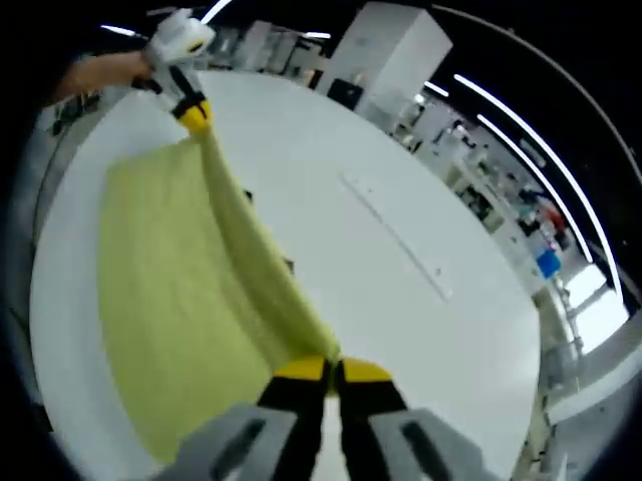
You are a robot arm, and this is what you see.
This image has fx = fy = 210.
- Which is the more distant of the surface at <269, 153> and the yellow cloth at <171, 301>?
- The surface at <269, 153> is more distant.
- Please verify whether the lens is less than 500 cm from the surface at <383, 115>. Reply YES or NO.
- YES
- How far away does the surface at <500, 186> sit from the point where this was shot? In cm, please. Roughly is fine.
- I'd say 380 cm.
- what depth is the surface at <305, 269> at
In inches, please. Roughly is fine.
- Around 9 in.
